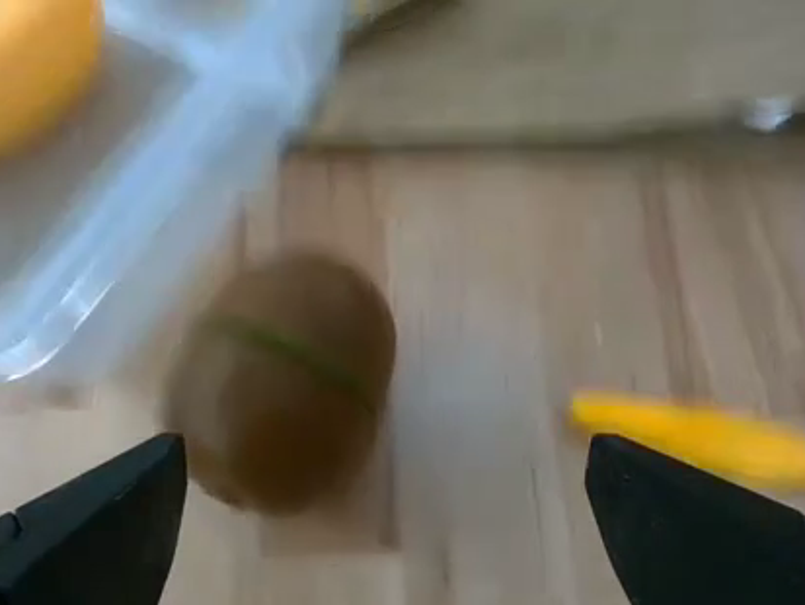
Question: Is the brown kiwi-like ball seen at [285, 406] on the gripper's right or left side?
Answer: left

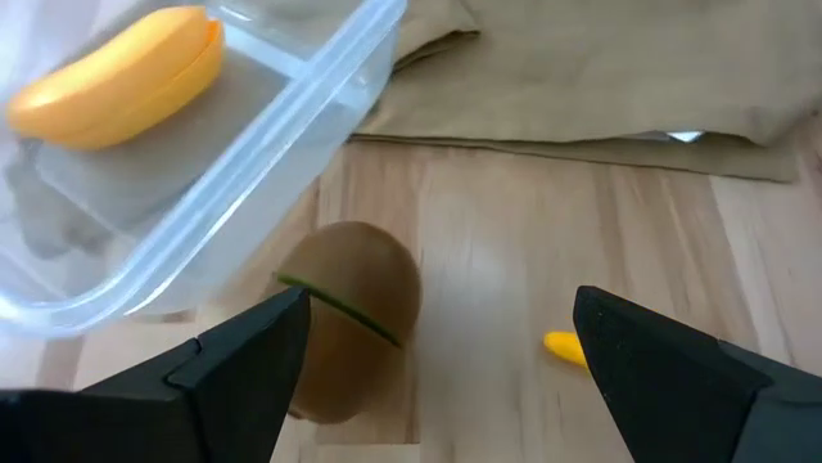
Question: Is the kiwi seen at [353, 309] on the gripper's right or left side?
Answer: left

